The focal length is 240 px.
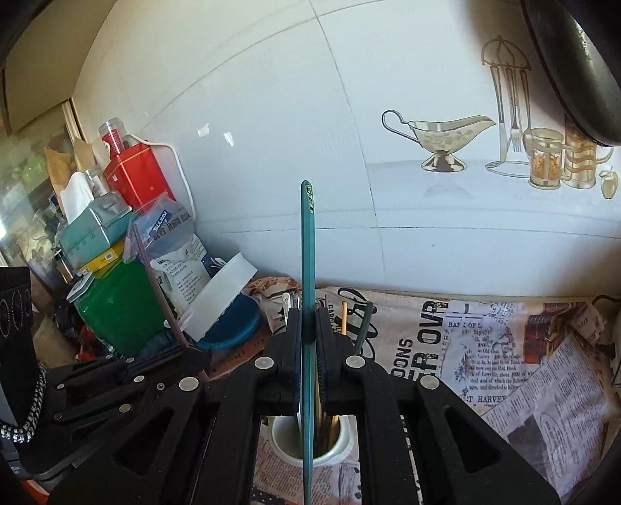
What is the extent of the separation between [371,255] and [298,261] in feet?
0.462

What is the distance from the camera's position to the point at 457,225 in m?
0.266

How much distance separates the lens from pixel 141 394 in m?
0.090

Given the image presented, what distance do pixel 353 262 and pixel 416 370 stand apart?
20.3 cm

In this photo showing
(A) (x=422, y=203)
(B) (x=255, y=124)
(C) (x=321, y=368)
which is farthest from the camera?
(B) (x=255, y=124)

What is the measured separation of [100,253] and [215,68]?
0.422 metres

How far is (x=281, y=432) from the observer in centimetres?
22.4

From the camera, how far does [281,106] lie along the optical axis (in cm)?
26.4

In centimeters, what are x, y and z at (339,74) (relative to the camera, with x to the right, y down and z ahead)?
(4.0, -20.5, 21.0)

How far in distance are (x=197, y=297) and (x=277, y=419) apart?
0.212m

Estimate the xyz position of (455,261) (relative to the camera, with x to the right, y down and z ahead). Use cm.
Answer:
(22.1, 0.7, 29.9)

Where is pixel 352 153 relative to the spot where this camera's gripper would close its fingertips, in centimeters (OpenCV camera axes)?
(5.9, -16.3, 14.4)

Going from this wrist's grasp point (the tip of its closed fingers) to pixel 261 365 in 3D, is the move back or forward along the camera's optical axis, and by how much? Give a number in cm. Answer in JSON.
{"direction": "back", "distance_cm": 5.4}

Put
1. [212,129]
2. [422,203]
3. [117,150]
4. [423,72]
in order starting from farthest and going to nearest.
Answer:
[117,150]
[212,129]
[422,203]
[423,72]

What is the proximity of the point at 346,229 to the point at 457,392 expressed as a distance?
0.300 meters

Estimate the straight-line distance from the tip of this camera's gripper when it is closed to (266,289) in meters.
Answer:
0.315

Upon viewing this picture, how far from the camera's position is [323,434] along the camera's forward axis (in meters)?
0.221

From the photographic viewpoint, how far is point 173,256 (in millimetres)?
376

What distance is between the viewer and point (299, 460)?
0.181 metres

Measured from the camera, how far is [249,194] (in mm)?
388

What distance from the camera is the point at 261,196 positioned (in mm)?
381

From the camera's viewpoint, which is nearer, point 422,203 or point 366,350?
point 422,203

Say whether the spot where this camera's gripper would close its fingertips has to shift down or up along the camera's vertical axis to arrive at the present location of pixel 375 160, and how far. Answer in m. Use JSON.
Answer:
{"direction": "up", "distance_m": 0.153}

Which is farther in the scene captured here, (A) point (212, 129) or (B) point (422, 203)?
(A) point (212, 129)

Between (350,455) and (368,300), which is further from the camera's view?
(368,300)

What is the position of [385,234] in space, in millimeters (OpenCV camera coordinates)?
(117, -31, 329)

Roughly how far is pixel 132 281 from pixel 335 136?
0.433 meters
